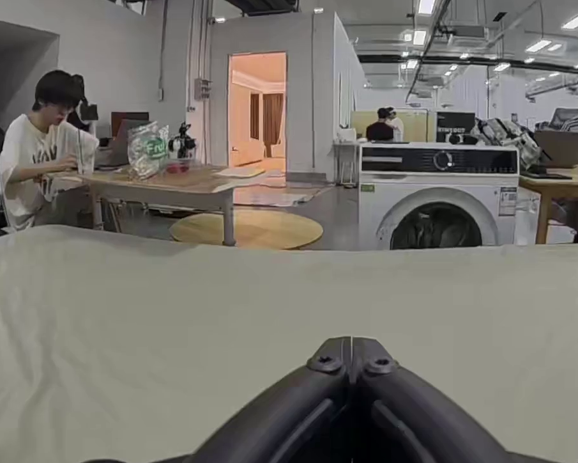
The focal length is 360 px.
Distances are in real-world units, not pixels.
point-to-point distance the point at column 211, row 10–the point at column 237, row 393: 698.1 cm
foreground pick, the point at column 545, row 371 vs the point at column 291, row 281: the point at column 545, row 371
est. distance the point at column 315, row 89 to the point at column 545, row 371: 609.8 cm
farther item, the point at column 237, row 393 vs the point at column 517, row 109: the point at column 517, row 109
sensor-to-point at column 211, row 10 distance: 581.6 cm
